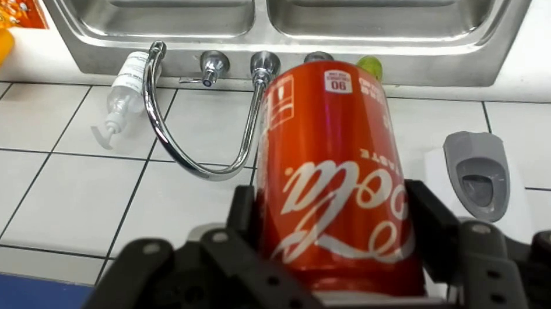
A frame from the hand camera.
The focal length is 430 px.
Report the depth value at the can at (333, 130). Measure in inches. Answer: 5.9 in.
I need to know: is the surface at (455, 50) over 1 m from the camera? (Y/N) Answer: N.
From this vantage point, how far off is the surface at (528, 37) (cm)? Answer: 72.6 cm.
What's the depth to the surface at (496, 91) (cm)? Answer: 81.6 cm.
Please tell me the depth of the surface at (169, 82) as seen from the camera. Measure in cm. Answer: 89.8 cm.
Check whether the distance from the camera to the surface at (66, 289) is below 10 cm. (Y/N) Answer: N.
